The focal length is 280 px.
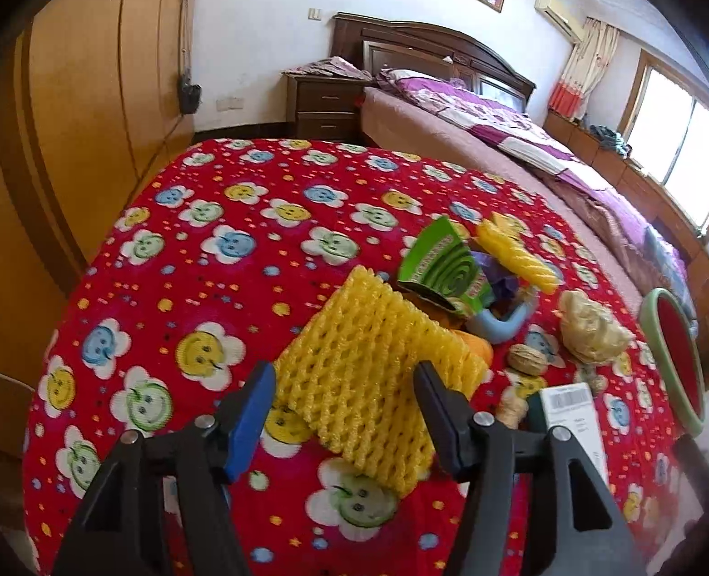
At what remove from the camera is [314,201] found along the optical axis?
235mm

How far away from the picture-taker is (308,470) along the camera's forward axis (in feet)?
0.332

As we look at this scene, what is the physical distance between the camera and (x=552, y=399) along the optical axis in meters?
0.118

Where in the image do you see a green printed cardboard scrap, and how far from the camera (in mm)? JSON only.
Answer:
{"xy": [443, 271], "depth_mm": 170}

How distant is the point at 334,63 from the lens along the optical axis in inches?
51.01

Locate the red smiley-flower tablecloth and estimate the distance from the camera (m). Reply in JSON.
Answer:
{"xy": [179, 266], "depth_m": 0.163}

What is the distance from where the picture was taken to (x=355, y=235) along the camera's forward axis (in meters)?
0.210

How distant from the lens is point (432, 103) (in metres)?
1.179

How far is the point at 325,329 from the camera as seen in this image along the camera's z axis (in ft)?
0.416

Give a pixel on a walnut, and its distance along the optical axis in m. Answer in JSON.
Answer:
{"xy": [528, 358], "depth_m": 0.144}

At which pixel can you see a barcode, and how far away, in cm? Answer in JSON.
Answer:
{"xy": [568, 398], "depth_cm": 11.8}

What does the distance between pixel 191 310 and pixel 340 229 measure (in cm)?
12.3

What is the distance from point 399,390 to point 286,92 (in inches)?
76.91

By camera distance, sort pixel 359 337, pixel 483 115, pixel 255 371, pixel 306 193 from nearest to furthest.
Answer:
pixel 255 371 → pixel 359 337 → pixel 306 193 → pixel 483 115

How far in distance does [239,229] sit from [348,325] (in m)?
0.126

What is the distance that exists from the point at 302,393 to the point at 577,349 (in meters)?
0.194

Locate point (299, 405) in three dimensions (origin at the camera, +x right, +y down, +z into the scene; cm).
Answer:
(-2.4, 5.2, 11.5)

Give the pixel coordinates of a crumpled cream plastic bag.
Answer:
(588,330)

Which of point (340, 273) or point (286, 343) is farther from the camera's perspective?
point (340, 273)

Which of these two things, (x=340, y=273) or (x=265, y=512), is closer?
(x=265, y=512)

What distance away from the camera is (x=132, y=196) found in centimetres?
55.7

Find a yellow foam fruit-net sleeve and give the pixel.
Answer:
[374, 371]

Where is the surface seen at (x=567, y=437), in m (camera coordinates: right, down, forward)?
(0.065, 0.044, 0.056)
